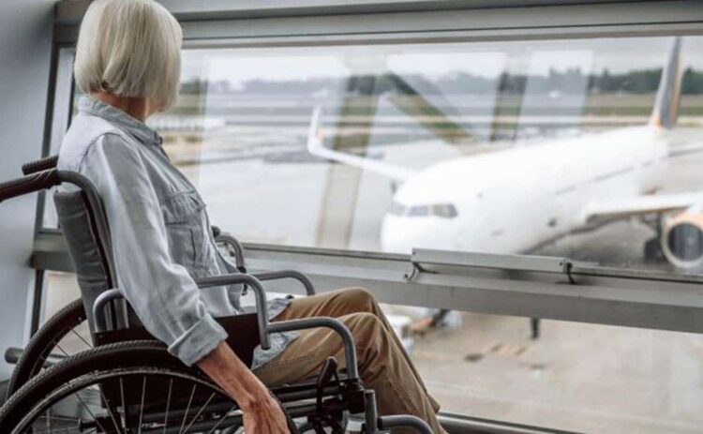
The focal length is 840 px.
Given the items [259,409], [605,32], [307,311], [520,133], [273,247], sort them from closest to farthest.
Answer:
[259,409], [307,311], [605,32], [273,247], [520,133]

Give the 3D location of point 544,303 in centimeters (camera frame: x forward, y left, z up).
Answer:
(228, -52, -23)

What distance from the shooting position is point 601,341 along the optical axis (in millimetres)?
3412

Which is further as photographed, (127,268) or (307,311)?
(307,311)

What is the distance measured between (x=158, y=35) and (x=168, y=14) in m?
0.07

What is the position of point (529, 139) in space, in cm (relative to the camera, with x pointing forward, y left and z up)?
(369, -78, 34)

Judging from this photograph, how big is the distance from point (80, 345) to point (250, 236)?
4.02ft

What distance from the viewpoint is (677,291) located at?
7.21 ft

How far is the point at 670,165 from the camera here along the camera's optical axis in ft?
9.73

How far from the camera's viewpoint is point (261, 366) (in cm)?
160

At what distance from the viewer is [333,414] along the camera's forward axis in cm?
151

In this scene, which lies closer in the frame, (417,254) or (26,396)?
(26,396)

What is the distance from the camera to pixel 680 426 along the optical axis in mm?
2783

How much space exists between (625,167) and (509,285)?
126cm

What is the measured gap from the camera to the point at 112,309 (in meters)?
1.54

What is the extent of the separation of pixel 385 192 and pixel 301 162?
779 millimetres

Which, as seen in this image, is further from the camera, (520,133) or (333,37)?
(520,133)

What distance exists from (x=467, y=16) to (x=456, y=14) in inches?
1.2

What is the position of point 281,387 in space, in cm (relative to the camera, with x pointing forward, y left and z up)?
(159, 13, -32)

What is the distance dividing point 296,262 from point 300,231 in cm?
68

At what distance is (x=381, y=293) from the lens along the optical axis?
8.17ft

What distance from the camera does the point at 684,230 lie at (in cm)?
277

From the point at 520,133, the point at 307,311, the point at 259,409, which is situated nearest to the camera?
the point at 259,409
